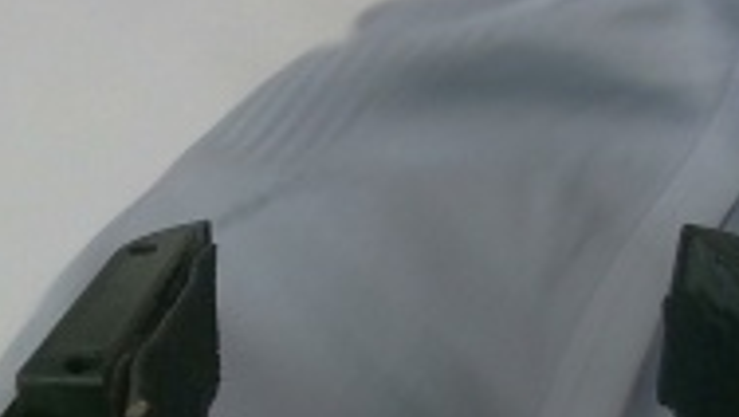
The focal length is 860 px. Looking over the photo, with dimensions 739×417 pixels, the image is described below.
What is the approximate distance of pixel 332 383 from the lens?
0.595ft

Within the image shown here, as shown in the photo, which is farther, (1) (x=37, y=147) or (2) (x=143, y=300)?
(1) (x=37, y=147)

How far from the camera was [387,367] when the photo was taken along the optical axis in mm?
181

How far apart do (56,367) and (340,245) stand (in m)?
0.127

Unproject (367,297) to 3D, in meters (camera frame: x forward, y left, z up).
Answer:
(0.188, 0.000, -0.020)

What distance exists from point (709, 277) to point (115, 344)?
2.37 inches

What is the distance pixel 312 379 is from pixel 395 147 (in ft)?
0.194

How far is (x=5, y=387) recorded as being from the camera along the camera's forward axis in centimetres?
19.3

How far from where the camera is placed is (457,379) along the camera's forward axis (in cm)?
17.8

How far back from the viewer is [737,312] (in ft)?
0.277

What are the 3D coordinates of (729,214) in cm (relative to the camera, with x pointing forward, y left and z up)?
(18.8, -7.9, -0.1)

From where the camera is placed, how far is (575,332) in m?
0.179

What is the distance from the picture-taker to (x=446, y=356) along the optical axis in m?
0.181

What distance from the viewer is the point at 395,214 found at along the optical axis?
19.6 centimetres

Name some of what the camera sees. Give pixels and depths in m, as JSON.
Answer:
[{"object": "cloth", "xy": [465, 285], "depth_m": 0.187}]

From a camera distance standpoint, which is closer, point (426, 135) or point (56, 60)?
point (426, 135)

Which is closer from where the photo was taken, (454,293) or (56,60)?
(454,293)

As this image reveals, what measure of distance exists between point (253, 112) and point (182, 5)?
0.048 meters
